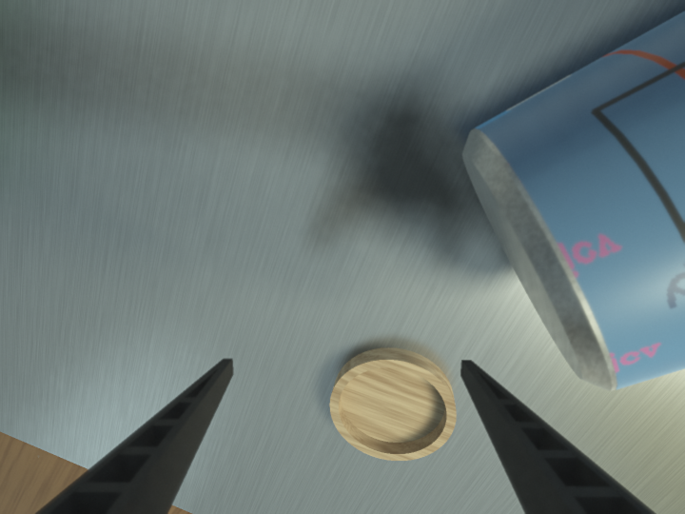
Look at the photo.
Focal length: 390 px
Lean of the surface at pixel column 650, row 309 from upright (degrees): 90 degrees
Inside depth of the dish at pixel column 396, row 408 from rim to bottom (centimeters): 0.7cm
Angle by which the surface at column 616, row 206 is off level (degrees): 30 degrees
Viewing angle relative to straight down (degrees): 22 degrees
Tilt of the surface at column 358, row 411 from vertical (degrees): 90 degrees
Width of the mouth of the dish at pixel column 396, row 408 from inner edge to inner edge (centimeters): 4.6cm
